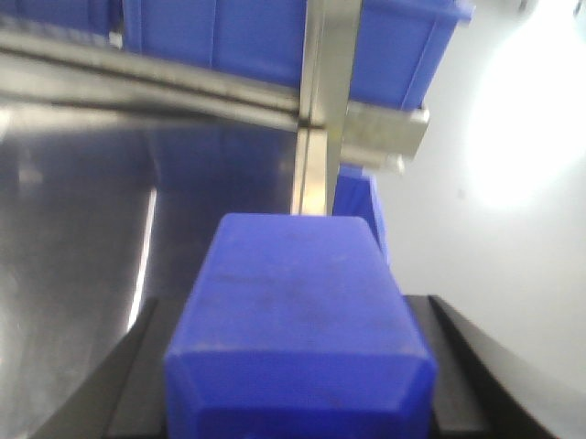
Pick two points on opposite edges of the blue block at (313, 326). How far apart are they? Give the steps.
Real size ≈ 3.9 cm
Edges: (178, 326), (416, 326)
Size in the image = 416 − 178 = 238 px
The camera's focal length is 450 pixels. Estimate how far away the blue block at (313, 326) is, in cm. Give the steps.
Distance from the camera = focal length × real size / size in the image = 450 × 3.9 / 238 = 7.4 cm
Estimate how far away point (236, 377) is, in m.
0.066
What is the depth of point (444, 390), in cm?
8.0
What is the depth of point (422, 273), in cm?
143.1
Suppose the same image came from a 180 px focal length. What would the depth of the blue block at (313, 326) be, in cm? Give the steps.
Distance from the camera = focal length × real size / size in the image = 180 × 3.9 / 238 = 2.9 cm
